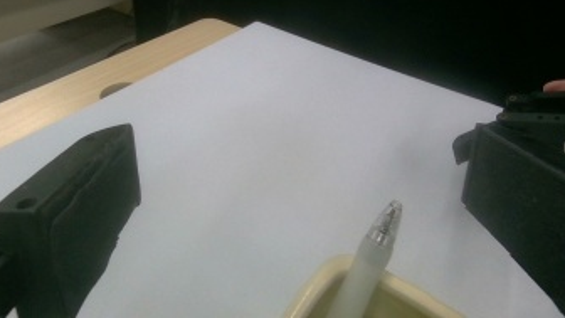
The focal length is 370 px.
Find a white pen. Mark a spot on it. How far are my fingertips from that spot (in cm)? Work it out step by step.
Where the fingertips would meet: pixel (297, 137), depth ≈ 11.2 cm
White pen: pixel (367, 271), depth ≈ 13.3 cm
Ahead = object depth - fingertip depth = 13.3 - 11.2 = 2.1 cm
Right of the fingertips ≈ 2.8 cm
Down from the fingertips ≈ 5.1 cm
Distance = √(ahead² + right² + down²) = √(2.1² + 2.8² + 5.1²) = 6.2 cm
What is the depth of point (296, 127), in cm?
38.0
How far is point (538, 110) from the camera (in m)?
0.28
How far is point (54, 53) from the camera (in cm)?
170.0
